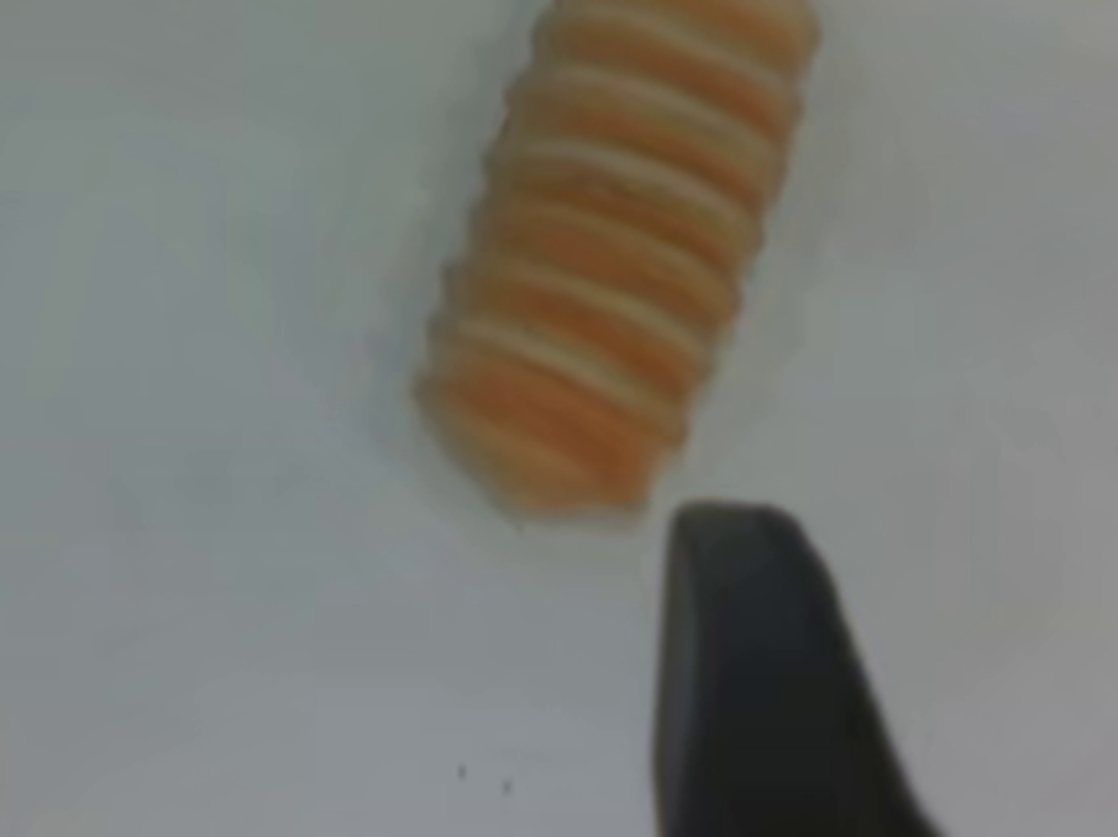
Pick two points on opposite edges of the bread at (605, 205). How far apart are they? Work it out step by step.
Actual size ≈ 6.2 cm
Edge pixels: (484, 166), (758, 255)
Apparent size = √((758 - 484)² + (255 - 166)²) = 288 px
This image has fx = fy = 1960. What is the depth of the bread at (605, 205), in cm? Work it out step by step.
Distance = focal length · actual size / apparent size = 1960 · 6.2 / 288 = 42.2 cm
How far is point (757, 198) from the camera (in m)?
0.433
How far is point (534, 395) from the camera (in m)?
0.406
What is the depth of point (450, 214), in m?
0.467
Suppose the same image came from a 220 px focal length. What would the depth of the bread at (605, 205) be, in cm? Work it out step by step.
Distance = focal length · actual size / apparent size = 220 · 6.2 / 288 = 4.7 cm
